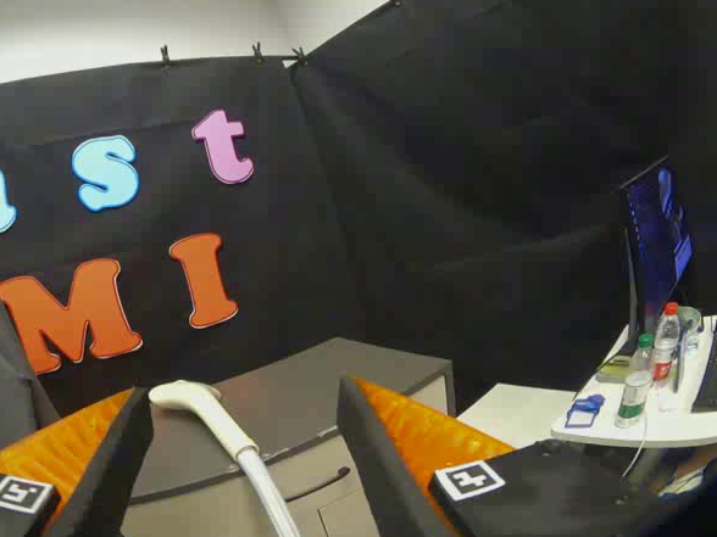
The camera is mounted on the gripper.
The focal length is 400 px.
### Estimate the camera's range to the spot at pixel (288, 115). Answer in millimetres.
About 1585mm.

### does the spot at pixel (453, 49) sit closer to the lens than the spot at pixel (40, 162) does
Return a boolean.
False

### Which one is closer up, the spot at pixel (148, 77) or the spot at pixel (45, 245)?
That would be the spot at pixel (45, 245).

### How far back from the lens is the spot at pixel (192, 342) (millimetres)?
Roughly 1190mm from the viewpoint.

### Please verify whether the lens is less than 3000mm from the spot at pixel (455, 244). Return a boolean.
True

